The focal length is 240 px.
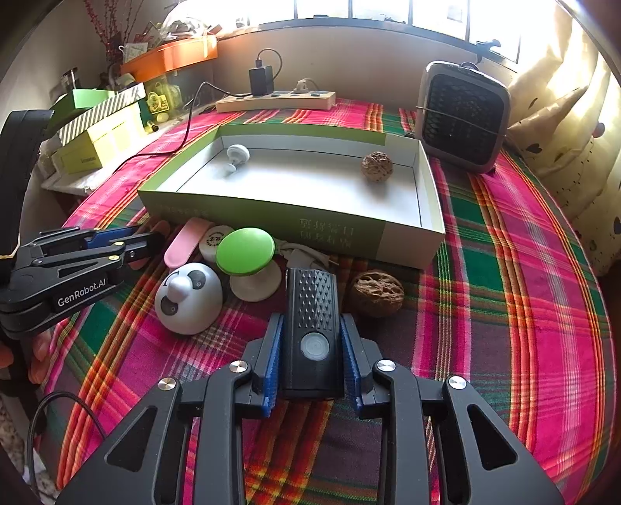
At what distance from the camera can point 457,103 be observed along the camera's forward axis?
190mm

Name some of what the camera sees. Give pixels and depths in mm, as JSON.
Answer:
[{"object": "shallow green-sided cardboard box", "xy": [272, 218], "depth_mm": 148}]

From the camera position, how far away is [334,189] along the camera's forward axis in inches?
8.06

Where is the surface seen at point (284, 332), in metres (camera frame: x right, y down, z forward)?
(-0.011, 0.032, 0.104)

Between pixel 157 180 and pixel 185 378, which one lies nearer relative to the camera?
pixel 185 378

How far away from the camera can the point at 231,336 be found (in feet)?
0.410

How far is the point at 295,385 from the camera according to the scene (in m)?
0.091

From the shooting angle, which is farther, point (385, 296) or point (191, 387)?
point (385, 296)

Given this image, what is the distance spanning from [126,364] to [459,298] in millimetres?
221

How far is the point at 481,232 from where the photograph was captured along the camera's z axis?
173 millimetres

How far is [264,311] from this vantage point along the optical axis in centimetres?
13.5

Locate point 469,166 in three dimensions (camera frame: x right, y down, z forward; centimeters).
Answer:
(19.9, -11.7, 23.1)

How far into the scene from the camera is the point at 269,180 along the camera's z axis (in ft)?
0.716

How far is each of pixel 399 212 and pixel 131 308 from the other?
22.0 centimetres

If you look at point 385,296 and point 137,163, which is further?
point 137,163

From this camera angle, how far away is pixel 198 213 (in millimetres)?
164

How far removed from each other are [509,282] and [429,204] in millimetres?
93

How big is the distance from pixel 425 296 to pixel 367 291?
5.0 centimetres
